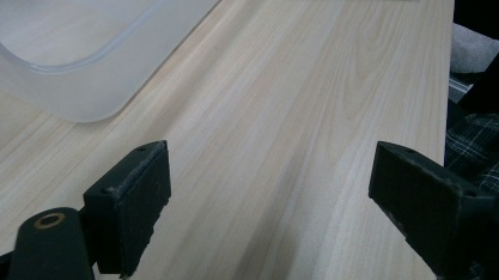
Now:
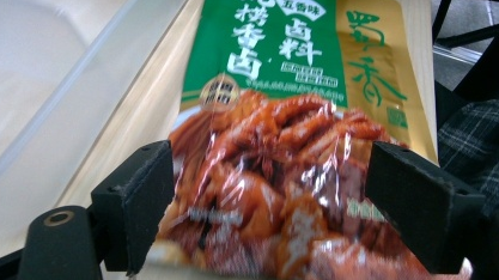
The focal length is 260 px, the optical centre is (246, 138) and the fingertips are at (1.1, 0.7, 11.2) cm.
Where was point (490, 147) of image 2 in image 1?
[490, 154]
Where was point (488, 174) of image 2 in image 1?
[487, 172]
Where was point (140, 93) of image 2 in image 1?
[194, 44]
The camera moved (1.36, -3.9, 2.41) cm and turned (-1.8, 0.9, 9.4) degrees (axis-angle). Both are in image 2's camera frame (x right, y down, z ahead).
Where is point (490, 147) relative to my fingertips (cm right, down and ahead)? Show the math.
In image 1: (490, 154)
Lens distortion: small
With the camera's turn undone = (490, 154) rotated by (1.8, -0.9, -9.4) degrees = (481, 107)
Parallax in y = 107 - 147 = -40 px
Pixels from centre = 107 - 138 = -31 px
Depth = (focal length * move down - pixels from centre * move ahead) / parallax = (260 * (-3.9) - (-31) * 2.41) / (-40) = (-1014 - (-74.71)) / (-40) = -939.29 / (-40) = 23.5 cm
Right of the camera ≈ 22.3 cm
Down from the camera ≈ 0.9 cm
Offset = (right, down, depth) - fingertips = (22.3, 0.9, 23.5) - (1.1, 0.7, 11.2) = (21.2, 0.2, 12.3) cm
Would closing now pinch that exact spot? no
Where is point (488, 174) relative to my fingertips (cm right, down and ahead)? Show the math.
In image 1: (487, 172)
Lens distortion: small
With the camera's turn undone = (487, 172) rotated by (1.8, -0.9, -9.4) degrees = (481, 125)
Parallax in y = 125 - 174 = -49 px
Pixels from centre = 125 - 138 = -13 px
Depth = (focal length * move down - pixels from centre * move ahead) / parallax = (260 * (-3.9) - (-13) * 2.41) / (-49) = (-1014 - (-31.33)) / (-49) = -982.67 / (-49) = 20.1 cm
Right of the camera ≈ 19.0 cm
Down from the camera ≈ 2.8 cm
Offset = (right, down, depth) - fingertips = (19.0, 2.8, 20.1) - (1.1, 0.7, 11.2) = (17.9, 2.1, 8.9) cm
Would closing now pinch that exact spot? no
